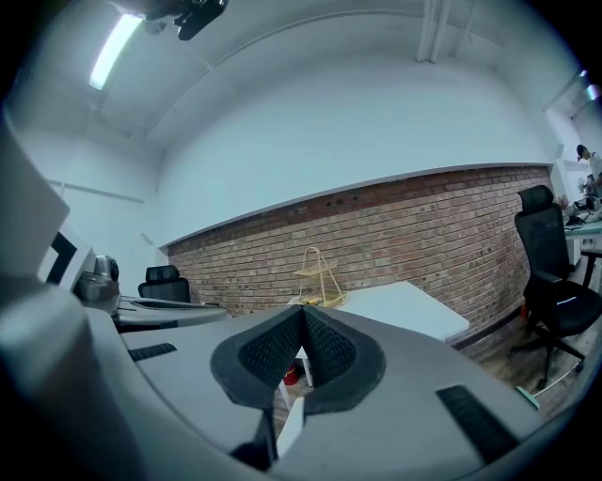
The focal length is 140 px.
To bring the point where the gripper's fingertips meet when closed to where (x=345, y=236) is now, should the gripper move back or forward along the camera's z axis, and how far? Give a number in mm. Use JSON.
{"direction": "forward", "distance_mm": 848}

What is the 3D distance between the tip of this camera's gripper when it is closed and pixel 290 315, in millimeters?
16

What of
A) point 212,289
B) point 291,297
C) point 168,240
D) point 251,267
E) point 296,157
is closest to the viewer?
point 296,157

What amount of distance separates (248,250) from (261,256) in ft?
0.478

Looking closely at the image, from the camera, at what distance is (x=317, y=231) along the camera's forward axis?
101.6 cm

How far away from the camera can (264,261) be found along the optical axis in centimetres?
113.2

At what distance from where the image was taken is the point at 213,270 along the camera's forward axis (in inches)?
51.92

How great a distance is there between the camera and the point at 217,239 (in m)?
1.316

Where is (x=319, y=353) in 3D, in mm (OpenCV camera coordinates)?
(12, 80, 81)

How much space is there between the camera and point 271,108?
3.446 feet

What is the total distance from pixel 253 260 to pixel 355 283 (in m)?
0.822

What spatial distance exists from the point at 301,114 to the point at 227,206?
3.270 feet

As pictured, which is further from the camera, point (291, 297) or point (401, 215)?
point (291, 297)

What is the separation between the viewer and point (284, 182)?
972mm

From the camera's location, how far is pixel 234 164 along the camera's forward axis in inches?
44.36

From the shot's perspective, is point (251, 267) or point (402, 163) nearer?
point (402, 163)

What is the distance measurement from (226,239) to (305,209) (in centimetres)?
81.7

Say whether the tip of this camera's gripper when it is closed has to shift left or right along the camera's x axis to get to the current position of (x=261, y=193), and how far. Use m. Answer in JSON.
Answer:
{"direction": "left", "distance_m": 0.295}

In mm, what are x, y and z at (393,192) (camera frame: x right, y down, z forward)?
(634, -312, 867)

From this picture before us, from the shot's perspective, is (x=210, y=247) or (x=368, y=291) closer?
(x=368, y=291)

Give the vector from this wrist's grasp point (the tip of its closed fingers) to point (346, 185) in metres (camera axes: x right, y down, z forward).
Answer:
(0.285, -0.377, 0.739)

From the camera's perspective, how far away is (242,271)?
119.7 centimetres

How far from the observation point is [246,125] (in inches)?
44.18

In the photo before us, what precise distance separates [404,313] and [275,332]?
0.635m

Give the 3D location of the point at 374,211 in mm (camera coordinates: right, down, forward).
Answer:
(494, -172, 903)

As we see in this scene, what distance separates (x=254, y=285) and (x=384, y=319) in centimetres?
100.3

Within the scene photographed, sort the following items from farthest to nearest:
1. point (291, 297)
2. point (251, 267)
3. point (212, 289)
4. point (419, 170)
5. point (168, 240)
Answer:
point (168, 240), point (212, 289), point (251, 267), point (291, 297), point (419, 170)
